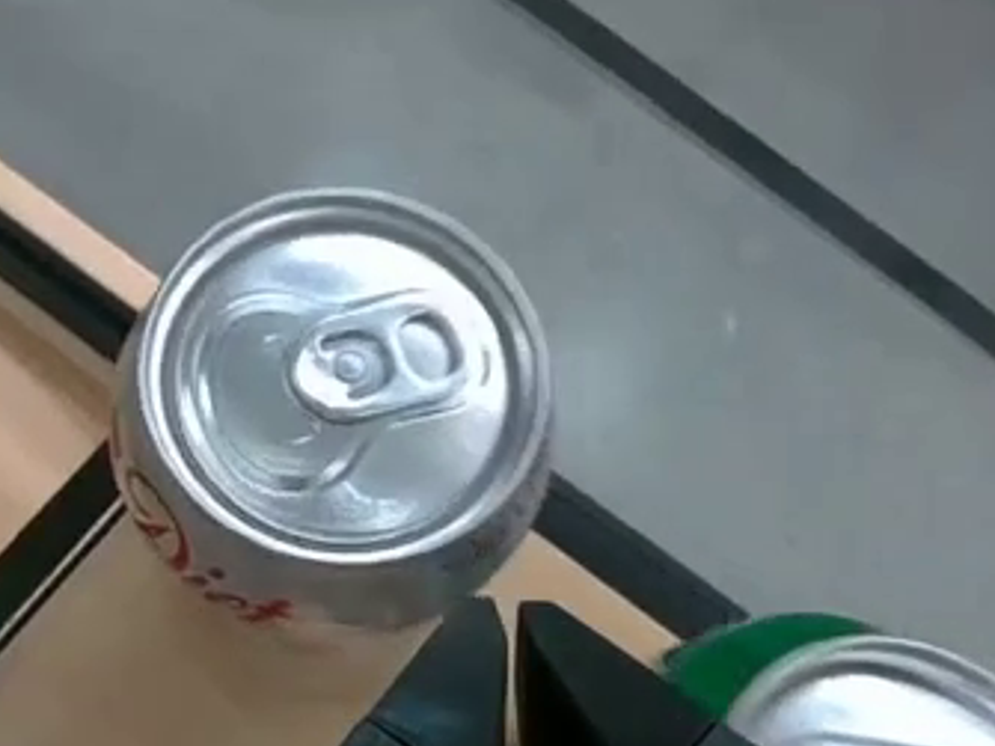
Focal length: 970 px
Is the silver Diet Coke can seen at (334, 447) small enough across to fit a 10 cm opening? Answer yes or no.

Yes

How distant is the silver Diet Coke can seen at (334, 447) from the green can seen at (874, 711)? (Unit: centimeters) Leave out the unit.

7.8

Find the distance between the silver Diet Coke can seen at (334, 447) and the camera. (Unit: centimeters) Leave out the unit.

12.3

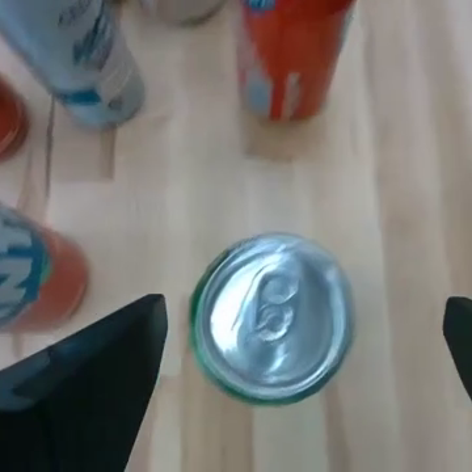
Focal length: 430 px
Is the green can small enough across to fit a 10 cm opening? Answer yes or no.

Yes

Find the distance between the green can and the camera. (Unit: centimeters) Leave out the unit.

14.7

